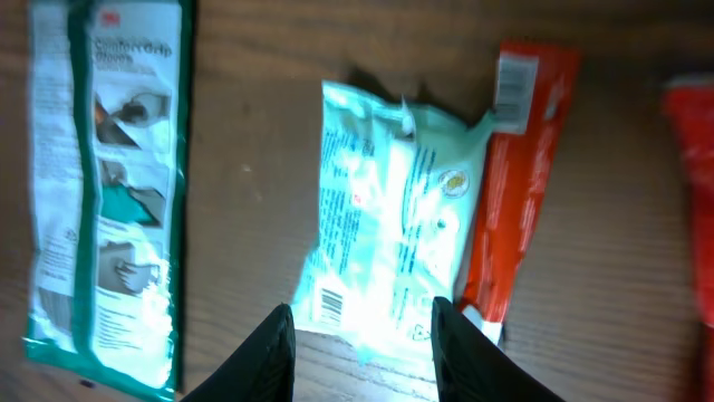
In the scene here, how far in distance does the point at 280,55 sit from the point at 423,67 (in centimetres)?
7.9

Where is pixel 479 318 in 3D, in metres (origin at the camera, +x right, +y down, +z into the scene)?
(0.057, 0.054, 0.163)

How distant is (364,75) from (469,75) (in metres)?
0.052

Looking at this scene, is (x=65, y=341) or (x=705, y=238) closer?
(x=705, y=238)

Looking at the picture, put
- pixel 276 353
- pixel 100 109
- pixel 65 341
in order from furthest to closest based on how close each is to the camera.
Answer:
pixel 65 341 → pixel 100 109 → pixel 276 353

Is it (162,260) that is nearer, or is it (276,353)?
(276,353)

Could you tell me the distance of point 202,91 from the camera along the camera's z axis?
0.715 ft

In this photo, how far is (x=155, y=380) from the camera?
0.787ft

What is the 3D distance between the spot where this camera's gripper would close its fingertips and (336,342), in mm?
123

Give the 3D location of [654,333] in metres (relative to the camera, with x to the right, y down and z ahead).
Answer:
(0.132, 0.059, 0.158)

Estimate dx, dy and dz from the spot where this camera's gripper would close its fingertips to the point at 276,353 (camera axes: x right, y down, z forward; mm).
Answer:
(-15, -4, -23)

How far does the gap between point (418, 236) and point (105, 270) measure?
20.9cm

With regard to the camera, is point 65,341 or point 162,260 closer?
point 162,260

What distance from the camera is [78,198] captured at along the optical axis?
24.4cm

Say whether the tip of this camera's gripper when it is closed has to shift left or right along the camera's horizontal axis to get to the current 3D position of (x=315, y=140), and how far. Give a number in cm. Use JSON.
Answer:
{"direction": "left", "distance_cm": 2.1}

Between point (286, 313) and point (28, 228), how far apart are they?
0.309 metres

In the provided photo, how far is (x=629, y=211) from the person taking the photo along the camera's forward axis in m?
0.156

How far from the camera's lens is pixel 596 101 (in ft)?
0.511

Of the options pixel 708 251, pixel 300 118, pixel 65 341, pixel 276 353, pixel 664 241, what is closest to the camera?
pixel 276 353

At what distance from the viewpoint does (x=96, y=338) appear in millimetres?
247

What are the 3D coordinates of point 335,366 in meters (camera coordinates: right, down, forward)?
(-0.011, 0.097, 0.210)

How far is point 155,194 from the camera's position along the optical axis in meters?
0.221

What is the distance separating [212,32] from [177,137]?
6.5 centimetres

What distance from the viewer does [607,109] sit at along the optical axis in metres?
0.155

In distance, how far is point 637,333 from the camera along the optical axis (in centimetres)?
16.0

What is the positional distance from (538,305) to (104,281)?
0.861 feet

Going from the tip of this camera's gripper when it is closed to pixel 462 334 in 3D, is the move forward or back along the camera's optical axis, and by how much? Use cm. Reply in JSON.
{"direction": "back", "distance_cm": 2.2}
